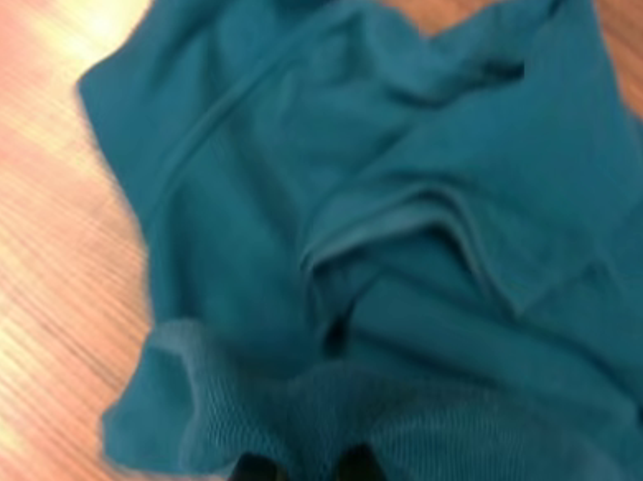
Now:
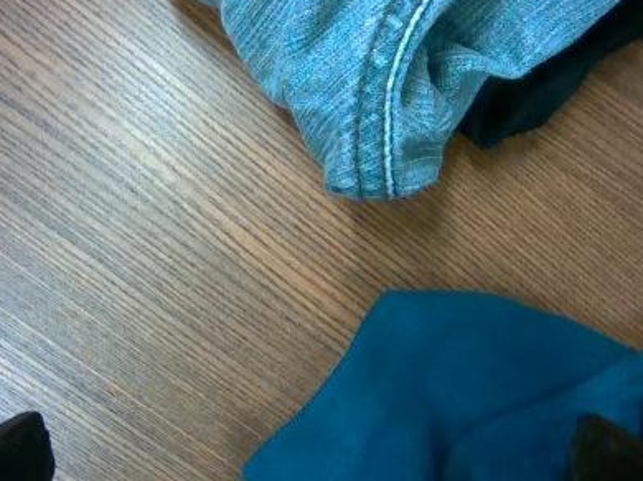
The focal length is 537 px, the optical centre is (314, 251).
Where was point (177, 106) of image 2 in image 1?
out of view
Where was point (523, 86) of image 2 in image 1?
out of view
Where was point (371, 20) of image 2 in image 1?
out of view
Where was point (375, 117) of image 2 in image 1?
out of view
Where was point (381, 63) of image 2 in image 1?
out of view
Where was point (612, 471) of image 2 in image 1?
on the gripper
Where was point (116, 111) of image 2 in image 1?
out of view
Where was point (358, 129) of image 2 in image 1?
out of view
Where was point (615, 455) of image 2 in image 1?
on the gripper
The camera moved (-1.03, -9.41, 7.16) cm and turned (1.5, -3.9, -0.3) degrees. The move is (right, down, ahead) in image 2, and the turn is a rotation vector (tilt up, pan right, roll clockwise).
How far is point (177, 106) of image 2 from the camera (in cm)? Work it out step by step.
Match in image 1: out of view, so can't triangulate
Depth ~ 19.0 cm
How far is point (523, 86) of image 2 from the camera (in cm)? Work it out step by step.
Match in image 1: out of view, so can't triangulate
Depth ~ 16.0 cm
